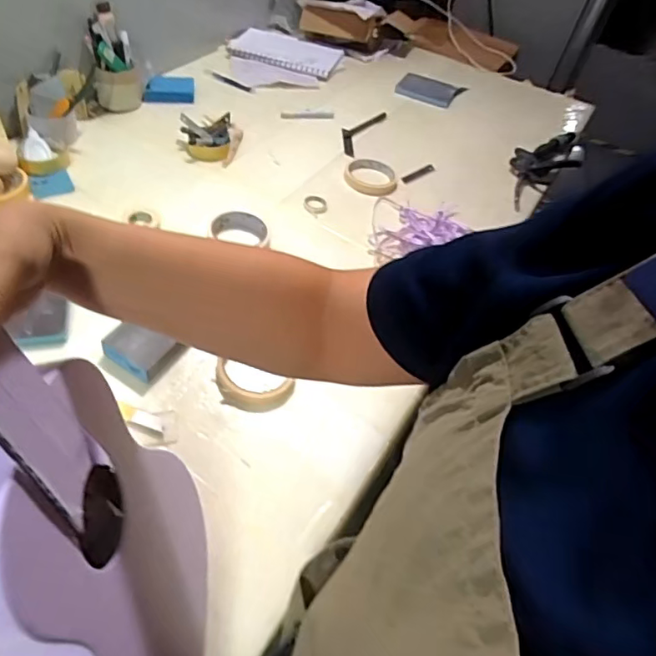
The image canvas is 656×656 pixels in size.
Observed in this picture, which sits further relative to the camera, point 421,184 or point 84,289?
point 421,184

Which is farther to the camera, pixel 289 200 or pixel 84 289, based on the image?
pixel 289 200

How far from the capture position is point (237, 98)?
1.035 metres

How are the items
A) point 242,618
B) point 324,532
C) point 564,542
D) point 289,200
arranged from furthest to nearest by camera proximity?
point 289,200, point 324,532, point 242,618, point 564,542

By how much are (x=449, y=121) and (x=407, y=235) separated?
0.417 meters

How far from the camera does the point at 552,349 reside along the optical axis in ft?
0.692

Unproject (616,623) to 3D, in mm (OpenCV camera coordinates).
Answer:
(72, 74, 159)

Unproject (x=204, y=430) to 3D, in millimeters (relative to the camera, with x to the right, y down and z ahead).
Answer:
(-136, 105, 576)

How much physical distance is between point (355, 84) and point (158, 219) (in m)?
0.606

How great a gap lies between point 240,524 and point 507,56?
1224 millimetres

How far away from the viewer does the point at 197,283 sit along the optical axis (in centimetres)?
32.4

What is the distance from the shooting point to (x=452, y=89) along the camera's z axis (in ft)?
3.807

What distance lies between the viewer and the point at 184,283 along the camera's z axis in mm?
321

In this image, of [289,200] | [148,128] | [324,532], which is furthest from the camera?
[148,128]

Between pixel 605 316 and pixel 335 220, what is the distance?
66.0 cm

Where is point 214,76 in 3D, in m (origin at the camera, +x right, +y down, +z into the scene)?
(-0.242, -0.539, 1.067)

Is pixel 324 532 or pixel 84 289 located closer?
pixel 84 289

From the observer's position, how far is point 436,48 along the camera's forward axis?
129.3 centimetres

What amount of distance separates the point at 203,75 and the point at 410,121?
442mm

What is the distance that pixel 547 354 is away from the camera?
0.211m

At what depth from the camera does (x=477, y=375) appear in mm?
235

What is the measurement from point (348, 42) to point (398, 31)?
5.27 inches

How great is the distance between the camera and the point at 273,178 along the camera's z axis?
0.858m
